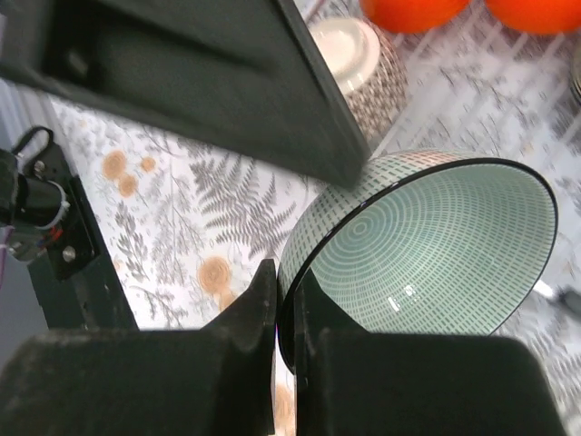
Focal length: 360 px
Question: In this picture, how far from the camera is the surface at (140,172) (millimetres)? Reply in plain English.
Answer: Measured from the camera, the surface at (140,172) is 454 mm away.

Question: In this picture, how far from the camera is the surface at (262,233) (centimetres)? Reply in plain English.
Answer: From the viewpoint of this photo, the surface at (262,233) is 38.5 cm away.

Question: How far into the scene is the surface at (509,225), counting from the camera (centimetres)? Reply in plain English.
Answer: The distance between the lens and the surface at (509,225) is 14.8 cm.

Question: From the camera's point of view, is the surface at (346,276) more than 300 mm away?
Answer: No

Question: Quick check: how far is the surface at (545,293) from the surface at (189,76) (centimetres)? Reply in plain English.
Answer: Straight-line distance, the surface at (545,293) to the surface at (189,76): 33.0 cm.

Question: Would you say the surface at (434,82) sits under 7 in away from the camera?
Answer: No

